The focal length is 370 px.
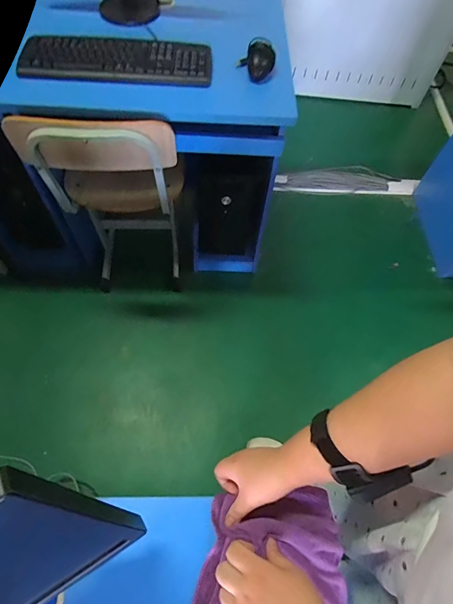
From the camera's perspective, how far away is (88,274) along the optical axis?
1465 millimetres

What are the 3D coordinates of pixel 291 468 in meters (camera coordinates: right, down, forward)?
(0.073, 0.187, 0.410)

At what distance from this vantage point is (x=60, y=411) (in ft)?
3.938

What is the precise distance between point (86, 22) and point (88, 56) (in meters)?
0.237

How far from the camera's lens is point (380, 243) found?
1.617m

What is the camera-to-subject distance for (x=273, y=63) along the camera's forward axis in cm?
92.4

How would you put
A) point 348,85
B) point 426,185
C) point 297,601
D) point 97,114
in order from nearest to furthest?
1. point 297,601
2. point 97,114
3. point 426,185
4. point 348,85

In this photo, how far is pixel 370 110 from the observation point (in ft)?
7.308

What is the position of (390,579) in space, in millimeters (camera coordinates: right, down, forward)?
(184, 312, 409)

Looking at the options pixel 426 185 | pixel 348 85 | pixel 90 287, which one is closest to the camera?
pixel 90 287

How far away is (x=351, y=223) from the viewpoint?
164.1 centimetres

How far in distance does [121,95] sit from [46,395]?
0.927 metres

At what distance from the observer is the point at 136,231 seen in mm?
1428

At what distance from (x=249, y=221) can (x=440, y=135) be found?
1.732m

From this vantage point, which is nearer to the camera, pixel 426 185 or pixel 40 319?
pixel 40 319

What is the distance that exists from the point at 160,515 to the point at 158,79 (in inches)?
36.67

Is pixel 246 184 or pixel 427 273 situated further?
pixel 427 273

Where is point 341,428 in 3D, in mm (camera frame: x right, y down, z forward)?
(116, 127, 368)

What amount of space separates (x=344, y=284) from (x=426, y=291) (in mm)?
354

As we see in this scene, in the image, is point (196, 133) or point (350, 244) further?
point (350, 244)

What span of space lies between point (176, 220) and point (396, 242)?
97.4 centimetres

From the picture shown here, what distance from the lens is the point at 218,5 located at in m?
1.033

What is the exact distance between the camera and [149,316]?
1.343 m
